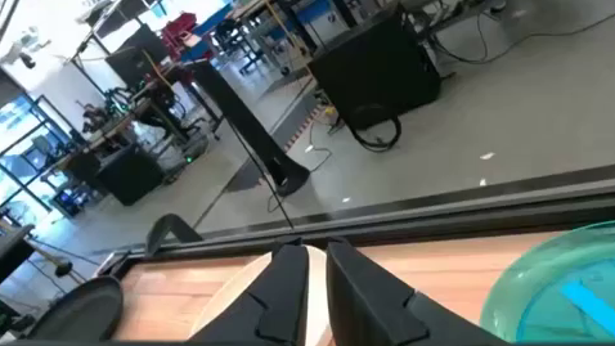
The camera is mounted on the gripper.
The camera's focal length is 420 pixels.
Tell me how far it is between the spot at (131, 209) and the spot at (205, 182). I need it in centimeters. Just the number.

134.8

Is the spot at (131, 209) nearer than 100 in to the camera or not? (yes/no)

No

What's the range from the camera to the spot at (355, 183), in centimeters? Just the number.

230.9

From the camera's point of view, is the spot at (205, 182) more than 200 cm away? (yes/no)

Yes

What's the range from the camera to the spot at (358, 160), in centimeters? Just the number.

250.7

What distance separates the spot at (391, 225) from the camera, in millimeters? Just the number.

404

